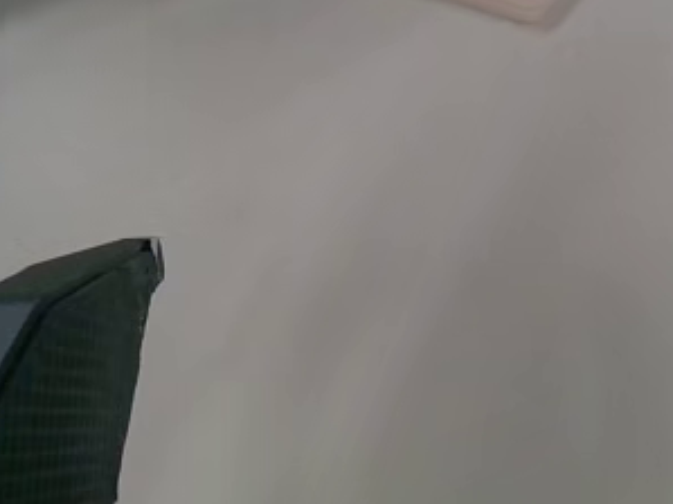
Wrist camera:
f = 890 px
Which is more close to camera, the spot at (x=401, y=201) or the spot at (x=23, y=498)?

spot at (x=23, y=498)

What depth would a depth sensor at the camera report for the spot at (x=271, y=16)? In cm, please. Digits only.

36.5

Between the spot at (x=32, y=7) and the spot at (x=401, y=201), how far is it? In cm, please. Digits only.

19.3

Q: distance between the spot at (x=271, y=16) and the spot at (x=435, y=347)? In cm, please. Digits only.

18.7

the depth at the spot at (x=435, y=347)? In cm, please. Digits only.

23.2

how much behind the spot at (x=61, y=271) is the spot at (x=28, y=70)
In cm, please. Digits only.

25.3

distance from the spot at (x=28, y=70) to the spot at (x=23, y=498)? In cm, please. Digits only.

29.8

